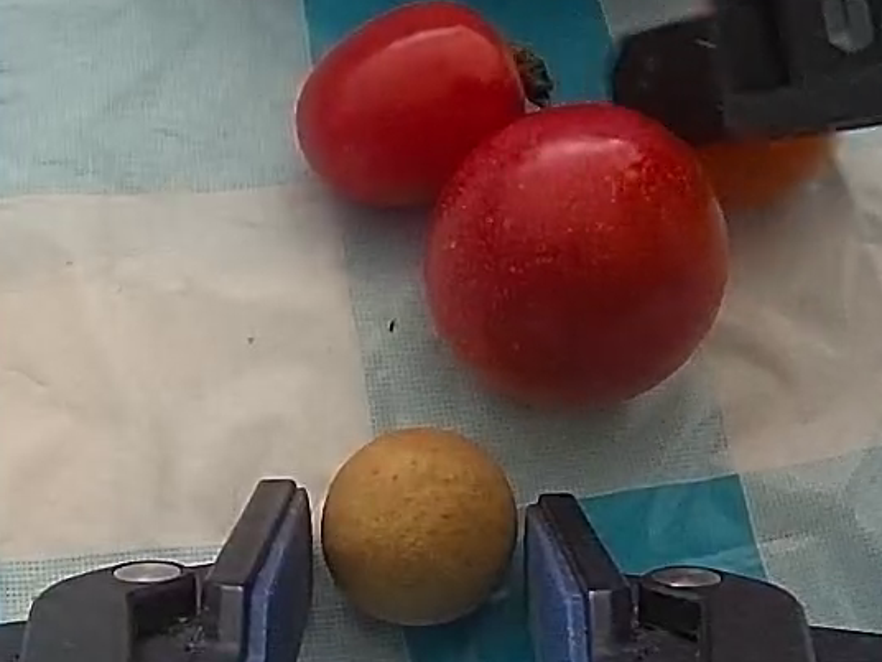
A grasp on the red tomato at (x=578, y=244) requires a jaw opening of about 4.1 cm.
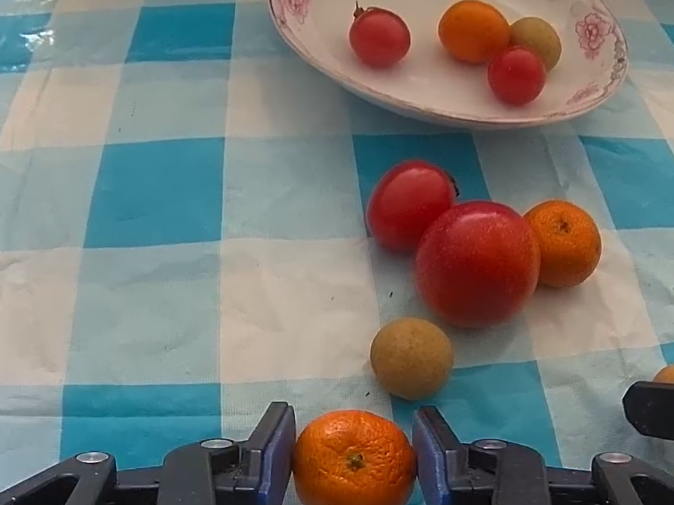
A grasp on the big tomato at (x=476, y=262) requires a jaw opening of about 4.1 cm.
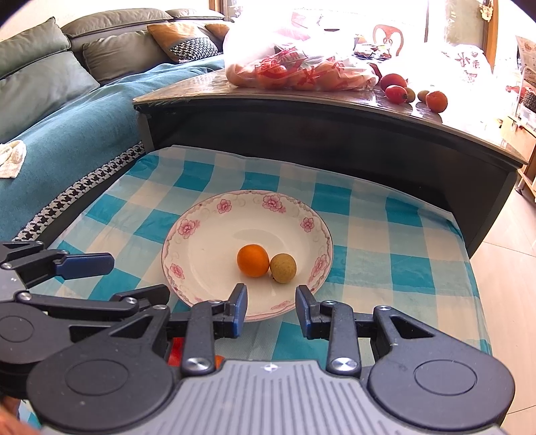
A grasp on the tan round fruit at (x=281, y=265) requires a jaw opening of about 2.6 cm.
